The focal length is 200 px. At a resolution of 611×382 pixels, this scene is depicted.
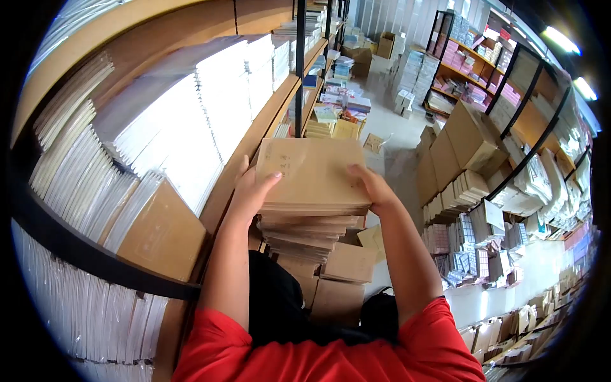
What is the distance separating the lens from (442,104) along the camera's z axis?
1904 millimetres

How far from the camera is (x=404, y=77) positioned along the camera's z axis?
6.201 ft

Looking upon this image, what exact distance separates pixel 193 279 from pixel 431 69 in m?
2.614

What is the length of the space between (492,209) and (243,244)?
55.64 inches

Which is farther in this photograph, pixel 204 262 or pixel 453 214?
pixel 453 214

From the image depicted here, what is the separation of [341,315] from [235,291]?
0.776 meters

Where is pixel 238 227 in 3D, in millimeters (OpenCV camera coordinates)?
(-126, 86, 336)

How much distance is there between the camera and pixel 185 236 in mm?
281

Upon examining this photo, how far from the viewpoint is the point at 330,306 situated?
84.5 cm

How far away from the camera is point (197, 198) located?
36.9cm

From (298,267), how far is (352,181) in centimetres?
62.6

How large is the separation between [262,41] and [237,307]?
65.8 centimetres

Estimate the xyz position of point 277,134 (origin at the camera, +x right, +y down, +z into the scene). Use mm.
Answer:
(-135, -208, 853)

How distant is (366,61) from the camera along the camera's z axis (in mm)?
2311

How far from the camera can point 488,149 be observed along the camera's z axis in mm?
790

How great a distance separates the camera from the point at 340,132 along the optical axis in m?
1.456

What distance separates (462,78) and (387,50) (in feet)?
6.389

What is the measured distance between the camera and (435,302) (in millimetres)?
247

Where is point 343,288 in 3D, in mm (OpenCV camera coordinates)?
(184, 550, 875)
